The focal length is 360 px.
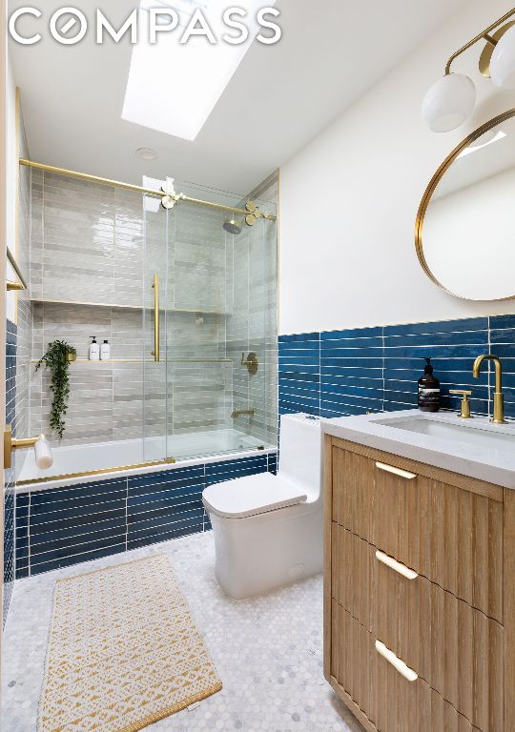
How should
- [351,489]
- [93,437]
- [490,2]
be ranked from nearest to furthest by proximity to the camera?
[351,489] → [490,2] → [93,437]

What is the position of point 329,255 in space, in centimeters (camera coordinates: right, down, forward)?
(42, -64, 208)

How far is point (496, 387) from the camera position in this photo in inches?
47.8

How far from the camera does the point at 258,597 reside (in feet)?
5.56

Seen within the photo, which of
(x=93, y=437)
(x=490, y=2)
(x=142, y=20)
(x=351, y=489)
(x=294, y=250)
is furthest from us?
(x=93, y=437)

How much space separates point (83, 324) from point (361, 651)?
9.05 ft

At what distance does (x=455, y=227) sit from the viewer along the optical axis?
141 cm

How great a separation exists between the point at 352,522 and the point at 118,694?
0.99 meters

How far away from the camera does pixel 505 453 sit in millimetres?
800

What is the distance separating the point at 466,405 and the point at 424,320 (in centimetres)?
41

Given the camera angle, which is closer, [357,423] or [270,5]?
[357,423]

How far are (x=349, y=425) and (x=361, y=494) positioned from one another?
203 mm

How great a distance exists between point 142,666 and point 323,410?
1.43m

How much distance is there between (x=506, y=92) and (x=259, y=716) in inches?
87.9

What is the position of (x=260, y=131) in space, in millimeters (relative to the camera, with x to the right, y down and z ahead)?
(20, -1396, 2127)

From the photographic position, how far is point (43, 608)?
5.27 ft

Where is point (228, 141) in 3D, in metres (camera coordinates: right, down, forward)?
(-0.18, -1.40, 2.23)

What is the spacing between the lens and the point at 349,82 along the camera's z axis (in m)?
1.76

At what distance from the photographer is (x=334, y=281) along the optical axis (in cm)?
204

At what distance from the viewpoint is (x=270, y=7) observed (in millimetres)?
1415

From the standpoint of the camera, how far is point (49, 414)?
8.93 feet

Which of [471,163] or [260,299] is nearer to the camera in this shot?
[471,163]
